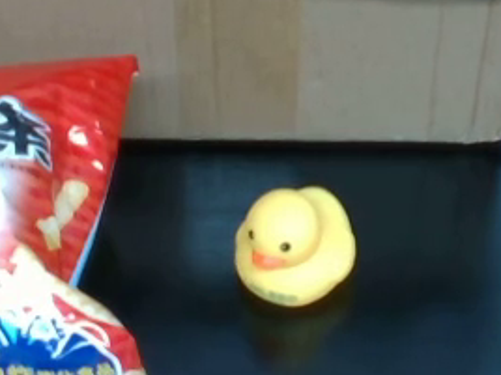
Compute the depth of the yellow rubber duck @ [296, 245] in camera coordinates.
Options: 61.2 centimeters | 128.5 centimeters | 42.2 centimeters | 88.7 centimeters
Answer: 42.2 centimeters
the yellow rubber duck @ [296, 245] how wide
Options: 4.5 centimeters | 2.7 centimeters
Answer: 4.5 centimeters
